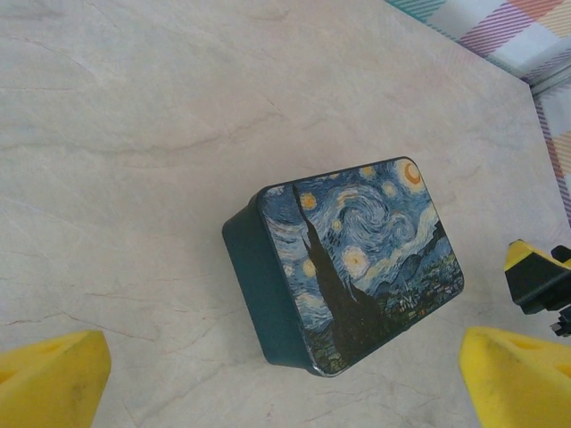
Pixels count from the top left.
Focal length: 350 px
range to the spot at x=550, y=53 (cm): 67.8
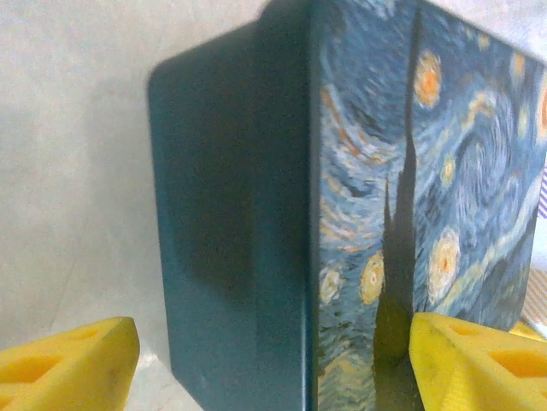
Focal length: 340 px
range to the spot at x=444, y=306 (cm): 10.2
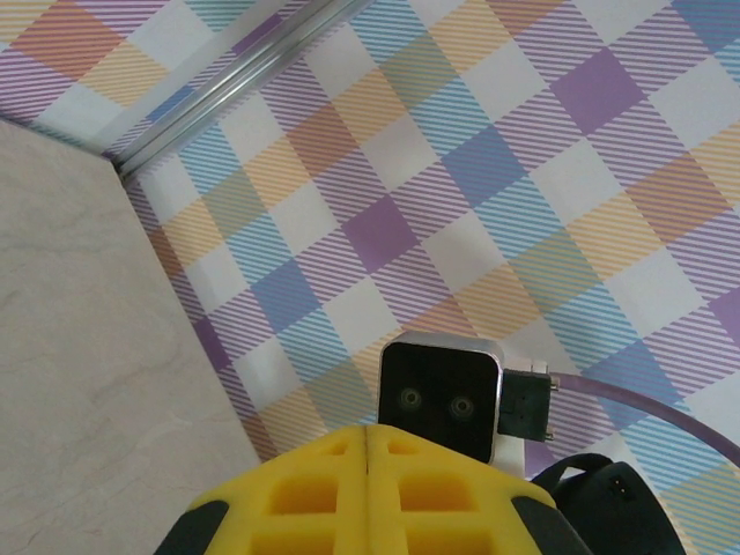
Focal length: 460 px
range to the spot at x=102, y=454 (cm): 41.5
